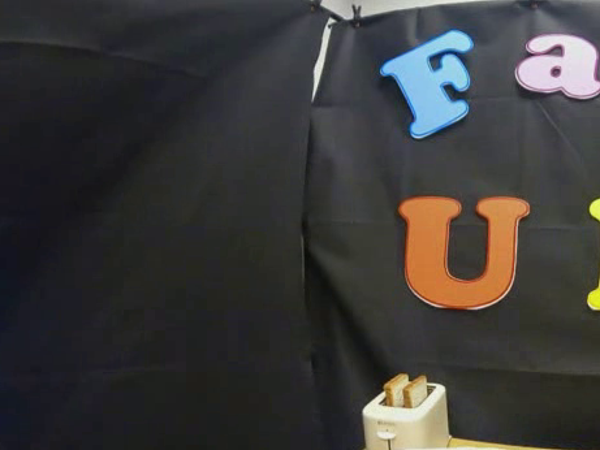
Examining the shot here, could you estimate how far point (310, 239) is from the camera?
1.063 meters

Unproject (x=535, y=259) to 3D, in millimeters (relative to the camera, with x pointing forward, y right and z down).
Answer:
(781, 501, 79)

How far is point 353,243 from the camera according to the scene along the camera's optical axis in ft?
3.316

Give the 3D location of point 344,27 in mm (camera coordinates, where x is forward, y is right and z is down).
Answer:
(1175, 63, -691)

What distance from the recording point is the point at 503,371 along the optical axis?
76.3cm

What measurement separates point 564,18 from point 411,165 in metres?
0.620

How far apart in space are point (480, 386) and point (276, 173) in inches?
29.42

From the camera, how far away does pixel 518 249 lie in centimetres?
80.5

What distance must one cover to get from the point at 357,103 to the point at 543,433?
1055 mm

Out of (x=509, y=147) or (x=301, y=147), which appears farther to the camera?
(x=301, y=147)

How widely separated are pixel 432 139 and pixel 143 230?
2.298 feet

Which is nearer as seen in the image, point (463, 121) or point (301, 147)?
point (463, 121)

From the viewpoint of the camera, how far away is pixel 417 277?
36.26 inches

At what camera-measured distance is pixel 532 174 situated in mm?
816

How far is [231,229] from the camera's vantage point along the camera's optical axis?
0.942 metres

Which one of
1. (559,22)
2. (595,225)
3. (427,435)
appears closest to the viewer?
(427,435)

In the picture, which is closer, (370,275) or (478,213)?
(478,213)

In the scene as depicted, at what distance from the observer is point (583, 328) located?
0.686m

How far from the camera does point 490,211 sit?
33.74 inches

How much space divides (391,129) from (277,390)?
0.788 meters

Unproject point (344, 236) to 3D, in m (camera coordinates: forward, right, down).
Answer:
(1.024, 0.110, 0.032)

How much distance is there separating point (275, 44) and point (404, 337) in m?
0.904

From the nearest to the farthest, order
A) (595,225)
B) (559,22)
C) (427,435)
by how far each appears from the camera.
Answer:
(427,435) < (595,225) < (559,22)
